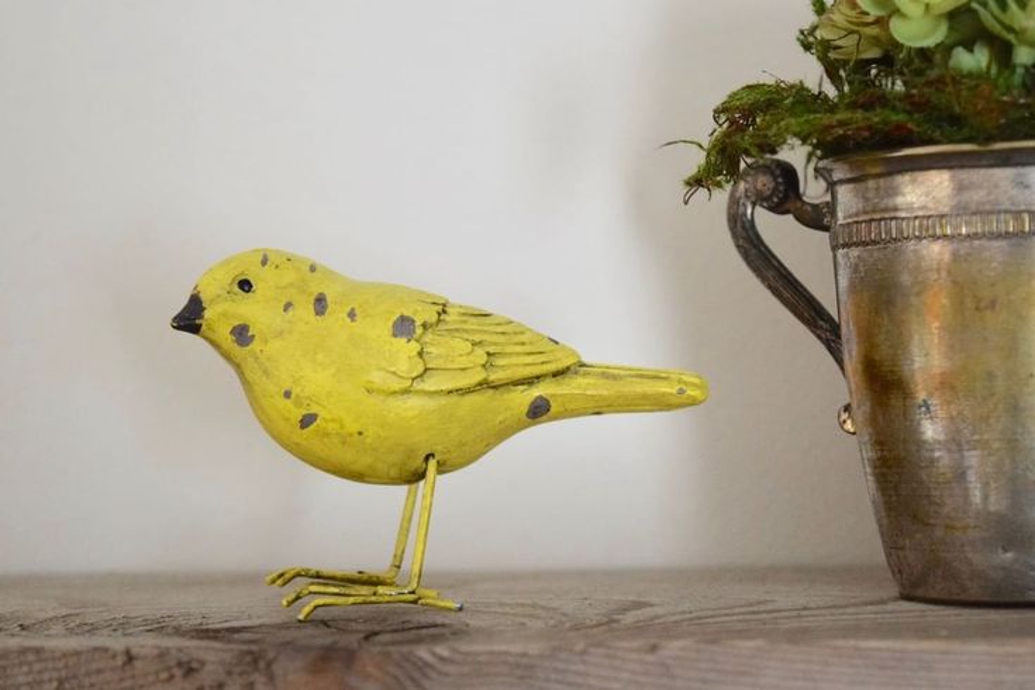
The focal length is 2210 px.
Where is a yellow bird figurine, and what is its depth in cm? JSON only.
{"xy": [396, 389], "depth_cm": 58.7}
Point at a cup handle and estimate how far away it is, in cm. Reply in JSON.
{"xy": [766, 265], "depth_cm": 62.4}
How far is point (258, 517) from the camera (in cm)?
73.8
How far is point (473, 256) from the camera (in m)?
0.74
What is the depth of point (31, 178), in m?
0.74
